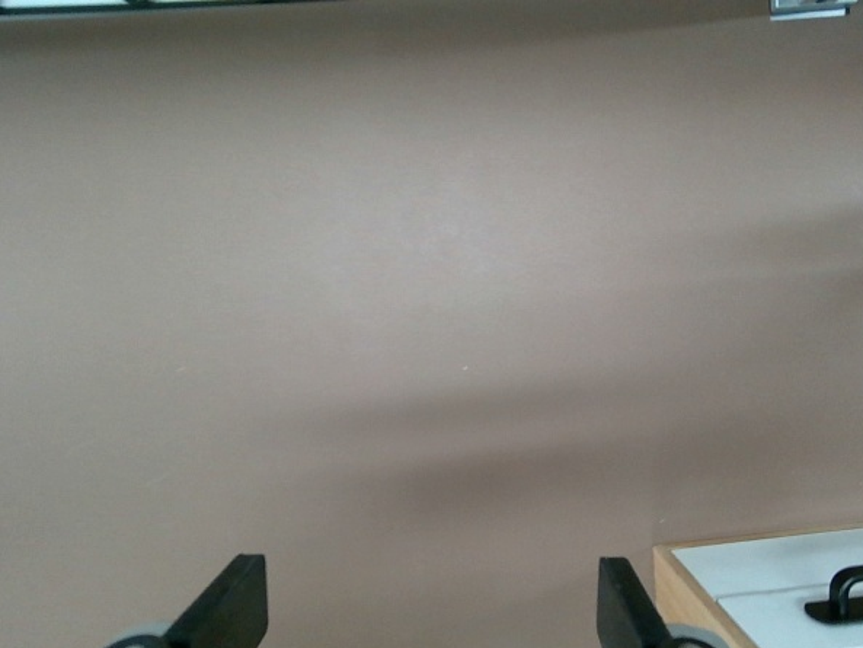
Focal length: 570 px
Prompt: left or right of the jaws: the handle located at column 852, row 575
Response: right

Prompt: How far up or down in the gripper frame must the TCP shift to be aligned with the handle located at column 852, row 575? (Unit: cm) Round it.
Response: down 13 cm

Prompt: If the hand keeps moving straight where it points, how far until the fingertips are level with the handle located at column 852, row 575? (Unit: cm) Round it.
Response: around 25 cm

